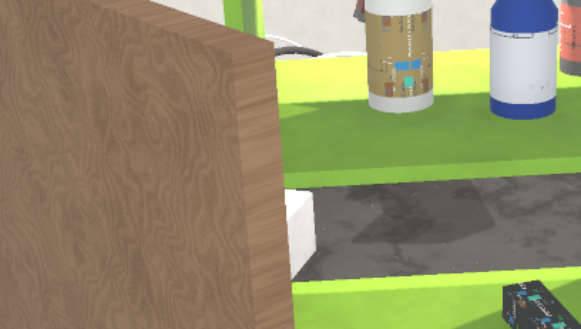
Operator: Which is further off, the bottle at pixel (399, 32) or the point at (111, 80)? Answer in a sentence.
Robot: Of the bottle at pixel (399, 32) and the point at (111, 80), the one with the larger depth is the bottle at pixel (399, 32).
Operator: What is the distance between the point at (546, 312) and the bottle at pixel (399, 32), measured point to point? Answer in a sentence.
Robot: The distance from the point at (546, 312) to the bottle at pixel (399, 32) is 13.4 inches.
Operator: Please tell me the depth of the point at (470, 148) as seen from the camera. Answer in a sentence.
Robot: The point at (470, 148) is at a depth of 39.1 inches.
Operator: Would you say the point at (430, 130) or the point at (393, 294) is farther from the camera? Answer in a sentence.
Robot: Of the point at (430, 130) and the point at (393, 294), the one with the larger depth is the point at (393, 294).
Operator: In this image, which is closer: the point at (422, 145) or the point at (546, 312)? Answer in a sentence.
Robot: Between the point at (422, 145) and the point at (546, 312), the one closer to the camera is the point at (422, 145).
Operator: need distance the point at (422, 145) to the point at (430, 130)
Answer in a sentence.
Robot: The vector from the point at (422, 145) to the point at (430, 130) has a length of 1.5 inches.
Operator: What depth would a depth sensor at the camera report for the point at (543, 312)? Answer in a sentence.
Robot: By my estimate, the point at (543, 312) is 46.5 inches from the camera.
Operator: Measure how far the point at (111, 80) and the point at (393, 294) are from each other. Answer in a sentence.
Robot: From the point at (111, 80) to the point at (393, 294) it is 32.4 inches.
